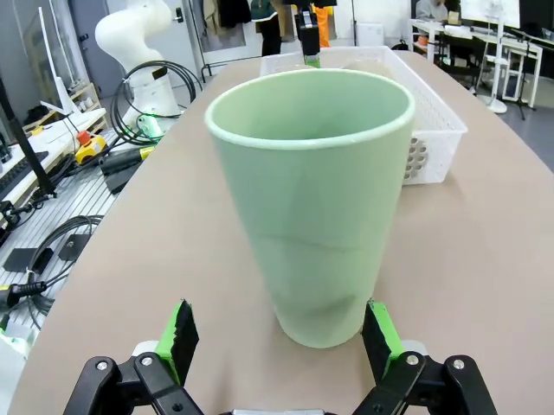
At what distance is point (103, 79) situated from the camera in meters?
3.794

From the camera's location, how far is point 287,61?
473mm

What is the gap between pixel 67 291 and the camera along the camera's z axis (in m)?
0.263

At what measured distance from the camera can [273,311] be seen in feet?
0.750

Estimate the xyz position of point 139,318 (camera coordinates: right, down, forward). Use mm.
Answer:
(-115, 84, 234)

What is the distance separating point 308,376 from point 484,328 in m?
0.134

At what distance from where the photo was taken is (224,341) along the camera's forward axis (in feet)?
0.701

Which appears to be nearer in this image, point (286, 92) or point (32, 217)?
point (286, 92)

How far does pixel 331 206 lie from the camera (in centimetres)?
10.9

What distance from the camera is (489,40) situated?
6.623ft

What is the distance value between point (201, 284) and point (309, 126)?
162 millimetres

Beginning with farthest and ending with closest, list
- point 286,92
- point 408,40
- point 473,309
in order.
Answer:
point 408,40 > point 473,309 > point 286,92

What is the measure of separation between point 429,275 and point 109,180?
0.719m

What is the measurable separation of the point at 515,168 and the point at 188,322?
41.5cm

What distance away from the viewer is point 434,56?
7.718 feet

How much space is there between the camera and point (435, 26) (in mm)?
2278

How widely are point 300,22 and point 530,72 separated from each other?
347.2 centimetres

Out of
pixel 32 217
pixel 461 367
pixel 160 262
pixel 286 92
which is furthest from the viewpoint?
pixel 32 217

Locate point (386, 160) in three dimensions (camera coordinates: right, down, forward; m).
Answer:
(0.037, -0.020, 0.102)

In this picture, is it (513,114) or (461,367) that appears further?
(513,114)

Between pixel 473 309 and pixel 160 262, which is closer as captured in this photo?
pixel 473 309

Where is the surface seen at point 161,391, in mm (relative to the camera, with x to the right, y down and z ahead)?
(-34, 50, 77)
